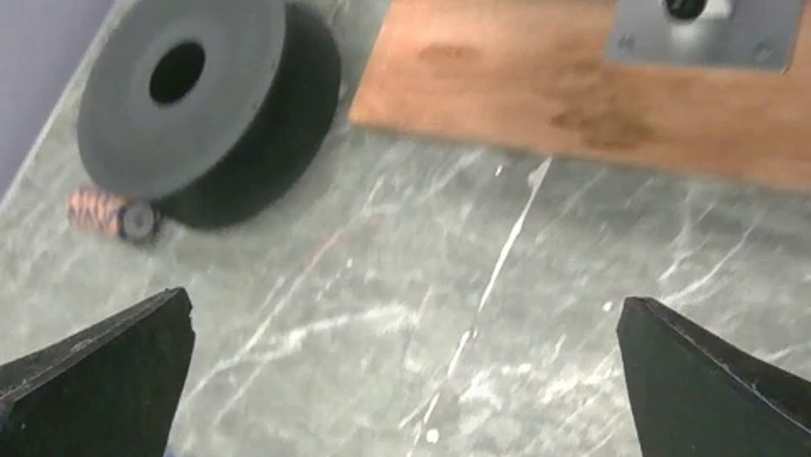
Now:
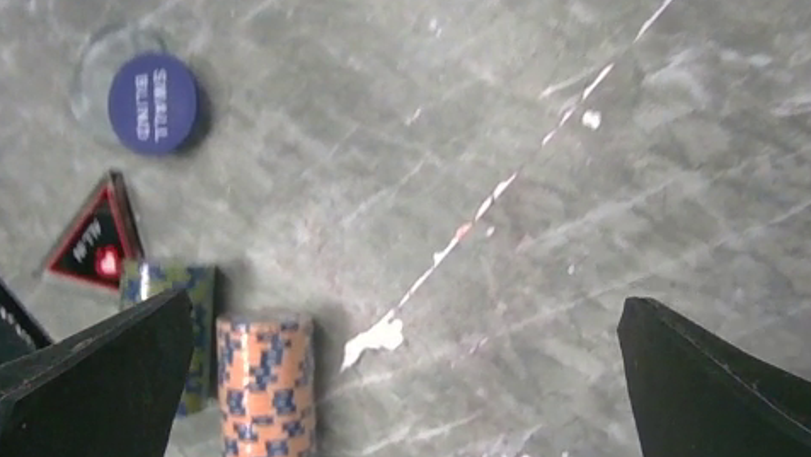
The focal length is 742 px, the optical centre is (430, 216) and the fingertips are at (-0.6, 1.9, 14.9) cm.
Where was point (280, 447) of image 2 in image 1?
out of view
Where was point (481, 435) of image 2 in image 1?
out of view
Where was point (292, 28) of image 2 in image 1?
[244, 419]
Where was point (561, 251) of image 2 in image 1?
out of view
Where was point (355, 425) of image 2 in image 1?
out of view
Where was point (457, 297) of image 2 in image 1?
out of view
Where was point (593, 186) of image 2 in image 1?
out of view
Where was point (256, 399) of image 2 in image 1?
out of view
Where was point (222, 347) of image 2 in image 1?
out of view
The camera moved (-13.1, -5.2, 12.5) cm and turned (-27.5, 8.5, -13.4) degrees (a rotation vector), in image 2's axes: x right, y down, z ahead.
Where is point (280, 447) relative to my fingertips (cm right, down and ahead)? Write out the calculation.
Match in image 1: out of view, so can't triangulate
Depth ≈ 29.9 cm
Right of the camera = (x - centre x) × depth / focal length = (280 - 430) × 29.9 / 742 = -6.0 cm
Down from the camera = (y - centre y) × depth / focal length = (447 - 216) × 29.9 / 742 = 9.3 cm
From the fingertips = (right, down, depth) - fingertips = (-6.0, 9.3, 29.9) - (-0.6, 1.9, 14.9) = (-5.4, 7.4, 15.0) cm
Between the fingers? no
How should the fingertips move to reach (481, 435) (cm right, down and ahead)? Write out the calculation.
Match in image 1: out of view, so can't triangulate
Depth ≈ 31.0 cm
Right of the camera = (x - centre x) × depth / focal length = (481 - 430) × 31.0 / 742 = 2.1 cm
Down from the camera = (y - centre y) × depth / focal length = (435 - 216) × 31.0 / 742 = 9.1 cm
From the fingertips = (right, down, depth) - fingertips = (2.1, 9.1, 31.0) - (-0.6, 1.9, 14.9) = (2.7, 7.2, 16.1) cm
Between the fingers? no
